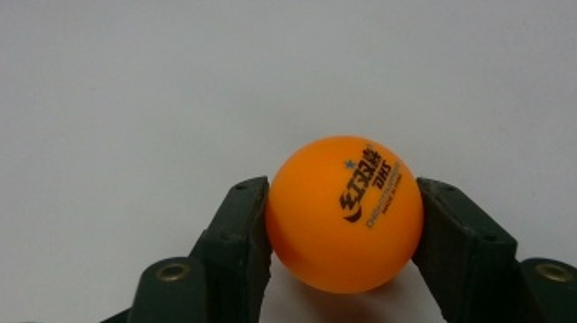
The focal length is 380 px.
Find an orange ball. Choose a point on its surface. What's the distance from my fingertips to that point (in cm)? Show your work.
Where the fingertips would meet: pixel (340, 207), depth ≈ 11.2 cm
Orange ball: pixel (344, 207), depth ≈ 7.5 cm
Forward = object depth - fingertip depth = 7.5 - 11.2 = -3.7 cm
Right of the fingertips ≈ -0.2 cm
Down from the fingertips ≈ -0.2 cm
Distance = √(forward² + right² + down²) = √((-3.7)² + (-0.2)² + (-0.2)²) = 3.7 cm
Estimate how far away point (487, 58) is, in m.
0.160
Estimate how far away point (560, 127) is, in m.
0.143
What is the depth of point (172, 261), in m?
0.070
